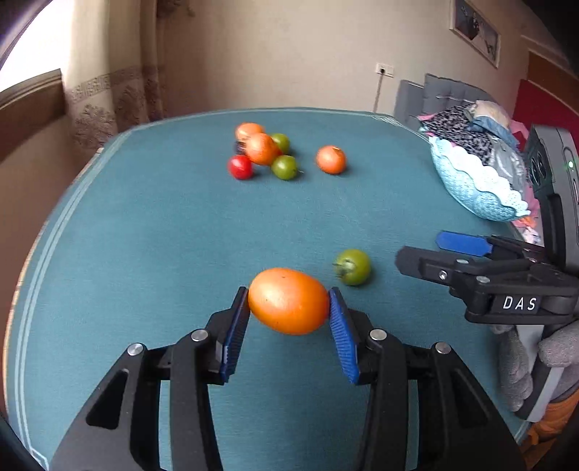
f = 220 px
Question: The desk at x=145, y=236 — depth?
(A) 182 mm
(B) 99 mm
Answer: A

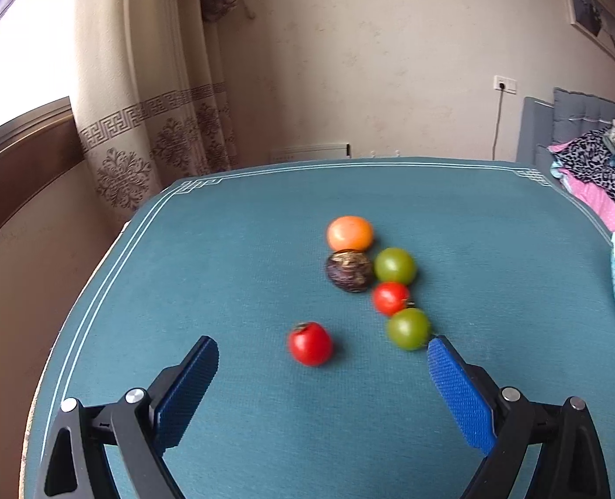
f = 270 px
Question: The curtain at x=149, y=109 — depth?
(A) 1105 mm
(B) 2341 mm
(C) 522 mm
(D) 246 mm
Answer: C

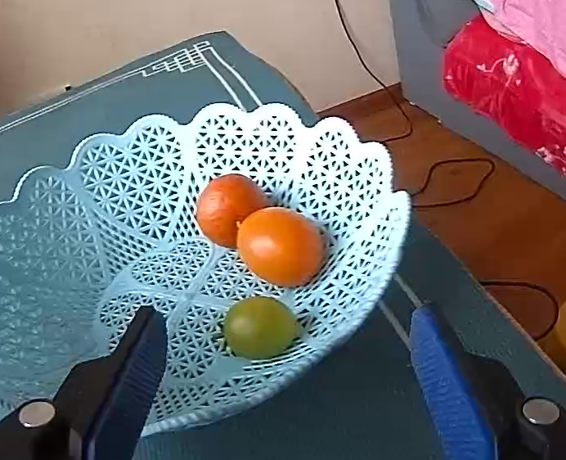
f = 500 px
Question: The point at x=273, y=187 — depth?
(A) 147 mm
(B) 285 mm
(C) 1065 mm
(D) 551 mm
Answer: B

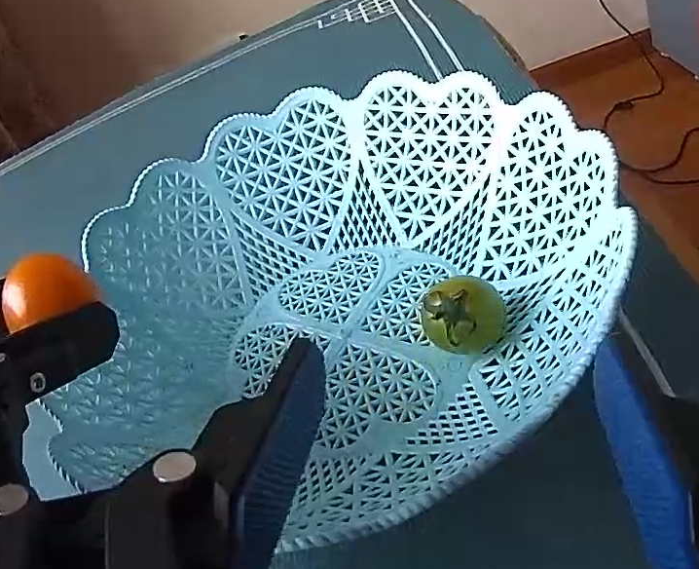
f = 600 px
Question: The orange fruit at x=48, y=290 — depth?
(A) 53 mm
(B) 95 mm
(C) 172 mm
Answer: C

